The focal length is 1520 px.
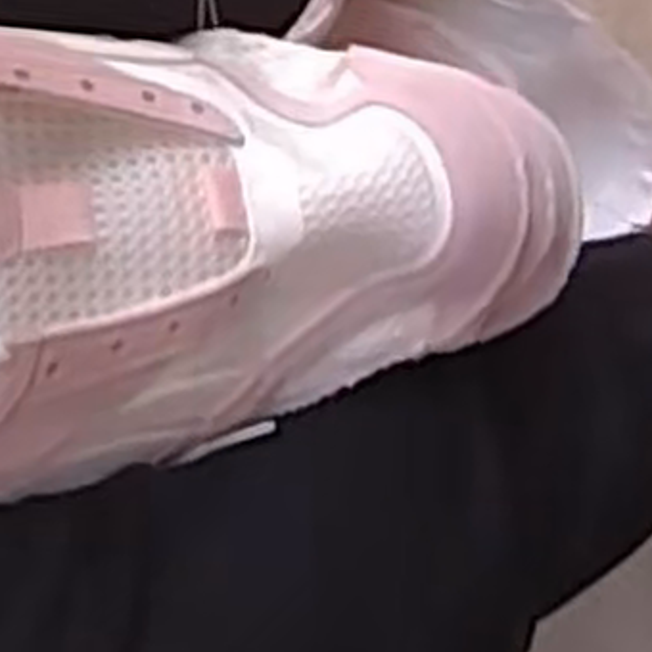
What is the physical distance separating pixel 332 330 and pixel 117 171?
78 mm

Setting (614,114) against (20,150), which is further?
(614,114)

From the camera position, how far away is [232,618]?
37.6 cm

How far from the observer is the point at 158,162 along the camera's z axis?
36.3 centimetres

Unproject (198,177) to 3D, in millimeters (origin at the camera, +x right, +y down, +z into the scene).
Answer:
(-31, -36, 367)

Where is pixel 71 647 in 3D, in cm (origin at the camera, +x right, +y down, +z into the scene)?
(-6.1, 7.6, 36.8)

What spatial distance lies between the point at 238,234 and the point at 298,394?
0.06 m

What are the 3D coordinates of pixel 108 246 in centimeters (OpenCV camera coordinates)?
(-5.1, -1.9, 35.6)

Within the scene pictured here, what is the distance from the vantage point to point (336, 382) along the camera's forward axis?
41.7 centimetres

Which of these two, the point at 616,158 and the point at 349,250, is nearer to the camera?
the point at 349,250

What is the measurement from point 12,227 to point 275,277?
6.8 centimetres

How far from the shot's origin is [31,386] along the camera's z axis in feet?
1.14

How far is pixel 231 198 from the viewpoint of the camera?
1.216ft

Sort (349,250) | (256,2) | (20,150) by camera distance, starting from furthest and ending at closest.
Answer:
(256,2)
(349,250)
(20,150)

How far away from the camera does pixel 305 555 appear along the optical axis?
1.254 ft

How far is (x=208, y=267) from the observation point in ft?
1.20

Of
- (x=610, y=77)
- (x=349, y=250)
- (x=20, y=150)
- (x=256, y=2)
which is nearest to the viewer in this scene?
(x=20, y=150)

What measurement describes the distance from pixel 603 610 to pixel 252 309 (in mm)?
432

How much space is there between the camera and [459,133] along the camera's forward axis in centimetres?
40.1

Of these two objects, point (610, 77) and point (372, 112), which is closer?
point (372, 112)

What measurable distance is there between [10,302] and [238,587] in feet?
0.30

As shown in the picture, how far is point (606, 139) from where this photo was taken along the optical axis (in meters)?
0.73

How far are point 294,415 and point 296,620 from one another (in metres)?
0.06
